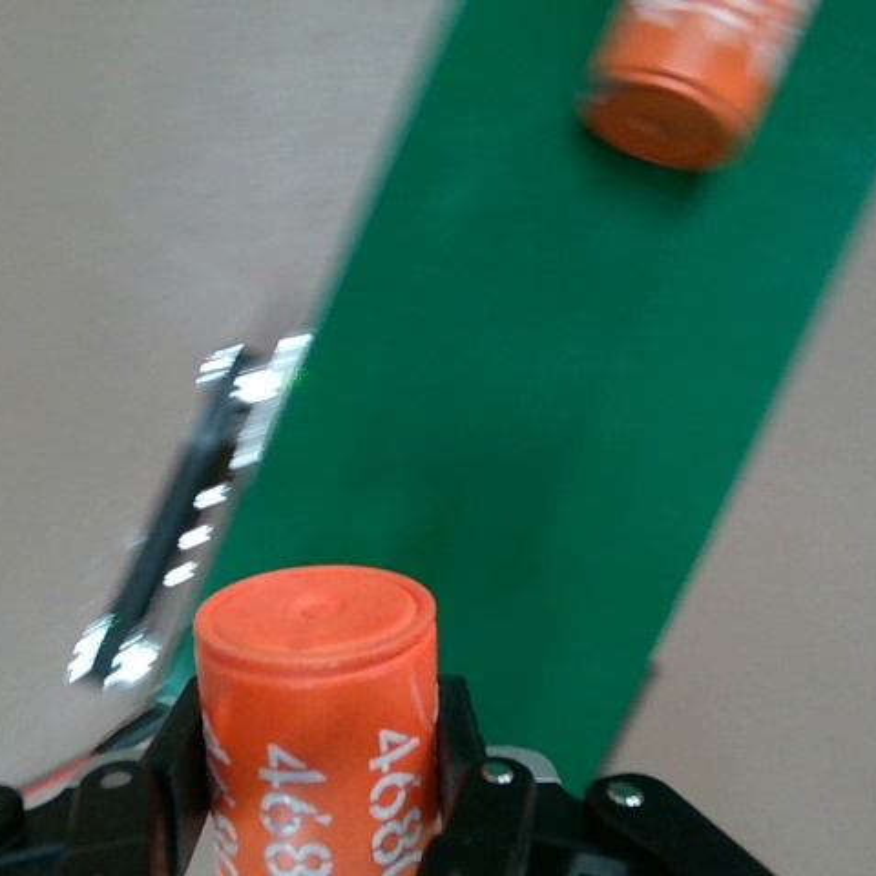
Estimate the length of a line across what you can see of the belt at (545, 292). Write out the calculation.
Actual size ~ 14.0 cm
Edge pixels: (371, 211), (771, 399)
Size in the image = sqrt((771 - 371)**2 + (399 - 211)**2) = 442 px
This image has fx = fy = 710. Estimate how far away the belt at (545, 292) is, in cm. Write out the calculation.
Depth = focal length * actual size / size in the image = 710 * 14.0 / 442 = 22.5 cm
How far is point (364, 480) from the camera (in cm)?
22.7
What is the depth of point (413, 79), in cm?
28.2
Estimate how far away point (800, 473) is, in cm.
30.7
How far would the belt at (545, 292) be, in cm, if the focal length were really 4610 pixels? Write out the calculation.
Depth = focal length * actual size / size in the image = 4610 * 14.0 / 442 = 146.0 cm
